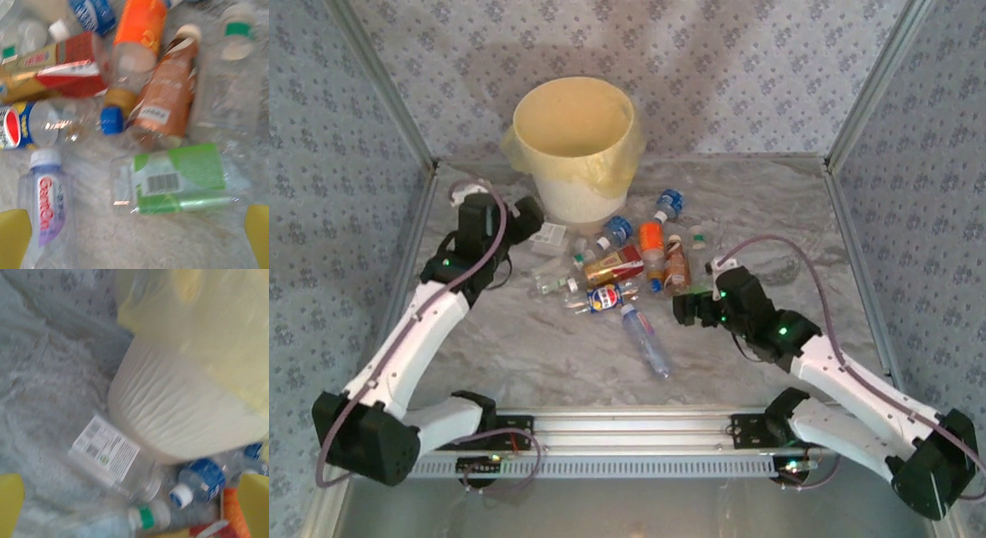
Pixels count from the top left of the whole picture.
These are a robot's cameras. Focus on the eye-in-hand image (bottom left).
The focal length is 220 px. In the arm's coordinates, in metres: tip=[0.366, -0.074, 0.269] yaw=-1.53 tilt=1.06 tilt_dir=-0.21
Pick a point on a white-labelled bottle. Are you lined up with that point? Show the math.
White-labelled bottle: at (108, 453)
Spot straight below the gripper: (51, 522)
Gap right in the picture ≈ 0.056 m
Gap up in the picture ≈ 0.085 m
Picture right, in the arm's axes = (cos(yaw), sin(yaw)) = (cos(-1.53), sin(-1.53)) = (0.041, -0.999)
Picture up, in the arm's axes = (-sin(yaw), cos(yaw)) = (0.999, 0.041)
Move = gap right × picture right + gap up × picture up = 0.056 × (0.041, -0.999) + 0.085 × (0.999, 0.041) = (0.087, -0.052) m
New position = tip + move = (0.366, -0.074) + (0.087, -0.052) = (0.453, -0.126) m
Length of the move = √(0.087² + (-0.052)²) = 0.101 m
Lined up (within 0.02 m)? 0.101 ≥ 0.02, so no
